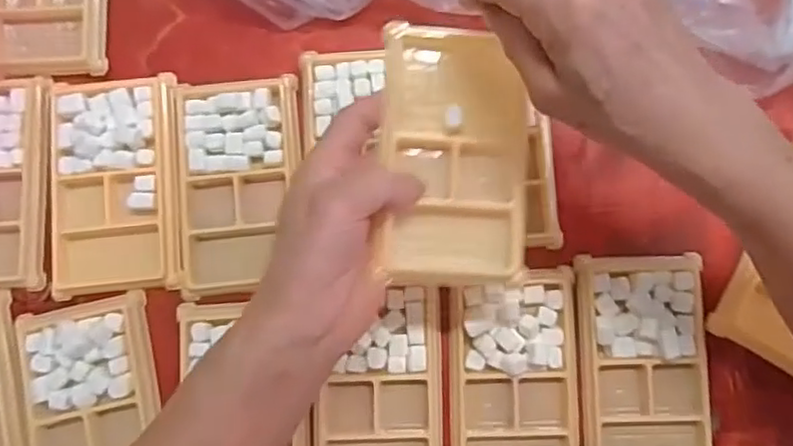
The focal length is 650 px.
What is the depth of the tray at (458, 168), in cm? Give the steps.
Opposite edges: (455, 28), (445, 287)
Physical size ~ 13.9 cm
Apparent size = sqrt((455 - 445)**2 + (287 - 28)**2) = 259 px
Distance = focal length * physical size / apparent size = 650 * 13.9 / 259 = 34.9 cm
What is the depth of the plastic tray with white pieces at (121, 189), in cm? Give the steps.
Opposite edges: (114, 81), (112, 292)
Physical size ~ 13.5 cm
Apparent size = sqrt((114 - 112)**2 + (292 - 81)**2) = 211 px
Distance = focal length * physical size / apparent size = 650 * 13.5 / 211 = 41.6 cm
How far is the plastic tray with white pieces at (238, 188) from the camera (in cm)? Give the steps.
Opposite edges: (237, 82), (241, 295)
Physical size ~ 13.7 cm
Apparent size = sqrt((241 - 237)**2 + (295 - 82)**2) = 213 px
Distance = focal length * physical size / apparent size = 650 * 13.7 / 213 = 41.8 cm
